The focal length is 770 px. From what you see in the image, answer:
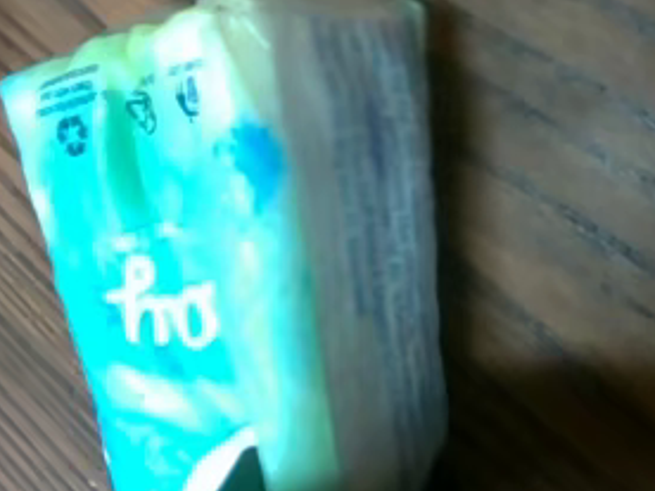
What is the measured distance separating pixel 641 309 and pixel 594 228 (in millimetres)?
10

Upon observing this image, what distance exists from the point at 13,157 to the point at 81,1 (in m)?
0.03

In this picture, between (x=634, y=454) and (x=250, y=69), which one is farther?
(x=634, y=454)

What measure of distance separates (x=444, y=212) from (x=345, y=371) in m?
0.03

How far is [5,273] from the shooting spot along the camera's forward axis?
142 millimetres

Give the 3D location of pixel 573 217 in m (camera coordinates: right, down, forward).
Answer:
(0.028, -0.003, 0.087)

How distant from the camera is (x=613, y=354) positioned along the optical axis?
0.09 m

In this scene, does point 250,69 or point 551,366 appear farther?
point 551,366

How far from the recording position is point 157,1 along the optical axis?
0.367 feet

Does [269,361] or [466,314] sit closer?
[269,361]

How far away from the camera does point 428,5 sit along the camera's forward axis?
0.09m

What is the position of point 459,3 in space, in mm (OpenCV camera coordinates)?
(16, -29, 89)

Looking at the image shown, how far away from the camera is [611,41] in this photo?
81 millimetres

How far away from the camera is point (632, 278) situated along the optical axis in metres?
0.09

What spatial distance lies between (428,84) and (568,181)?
0.02m

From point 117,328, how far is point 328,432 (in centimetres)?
3.3

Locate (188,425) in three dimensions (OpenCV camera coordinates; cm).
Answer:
(-1.6, 2.1, 9.1)

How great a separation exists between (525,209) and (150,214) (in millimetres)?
43

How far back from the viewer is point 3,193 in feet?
0.45

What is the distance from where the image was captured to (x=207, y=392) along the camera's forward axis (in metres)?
0.09

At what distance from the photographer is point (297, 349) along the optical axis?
7.2 cm
